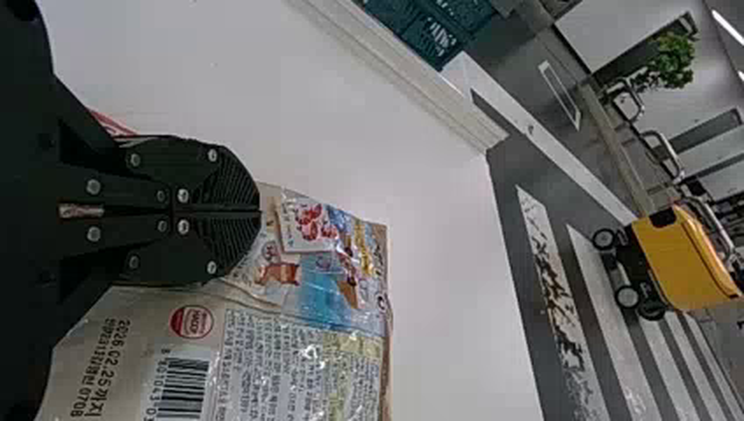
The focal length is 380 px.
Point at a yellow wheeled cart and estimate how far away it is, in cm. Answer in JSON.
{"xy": [672, 249], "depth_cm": 293.6}
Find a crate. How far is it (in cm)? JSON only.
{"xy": [436, 25], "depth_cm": 52.1}
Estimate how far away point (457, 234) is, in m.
0.416
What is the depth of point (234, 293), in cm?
21.8
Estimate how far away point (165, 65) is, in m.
0.262
